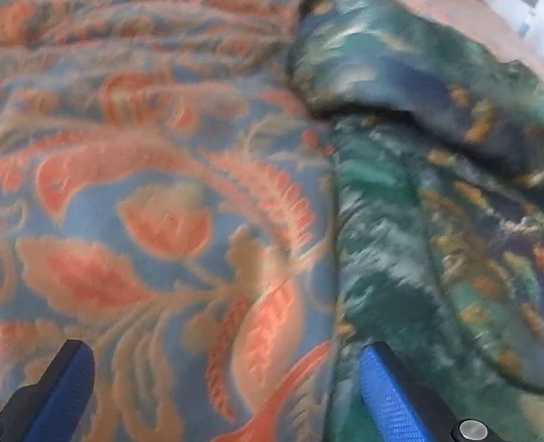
Is the point at (x=258, y=97) or the point at (x=467, y=431) the nearer one? -> It's the point at (x=467, y=431).
Which of these is closer to the viewer: the point at (x=294, y=105) or the point at (x=179, y=234)? -> The point at (x=179, y=234) is closest.
What's the depth to the point at (x=136, y=381)? -> Roughly 122 millimeters.
Would the point at (x=116, y=143) be more than 400 millimeters from the camera in this shot? -> No
Based on this photo, what's the distance between the point at (x=258, y=97) and the point at (x=116, y=143)? -> 107 millimeters or so.
Let me know the depth of the point at (x=122, y=441). -> That's 107 millimeters.
